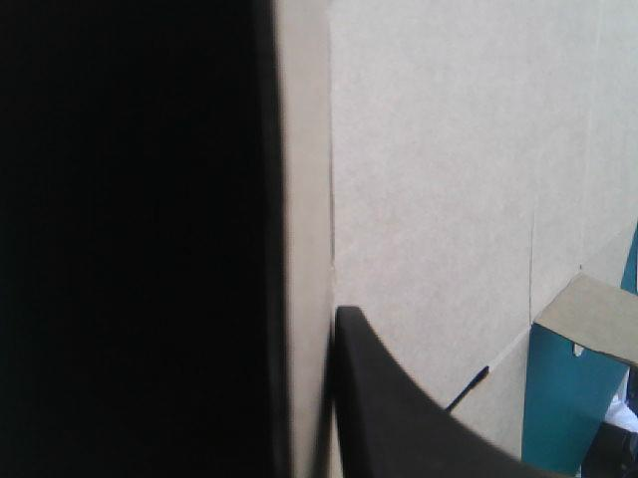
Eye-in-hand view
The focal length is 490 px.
the surface at (x=522, y=409) camera range (inches): 12
distance from camera to the board at pixel (x=449, y=179) (inches): 8
closer to viewer the surface at (x=342, y=246) vs the surface at (x=536, y=381): surface at (x=342, y=246)
the surface at (x=434, y=100) depth (inches): 7
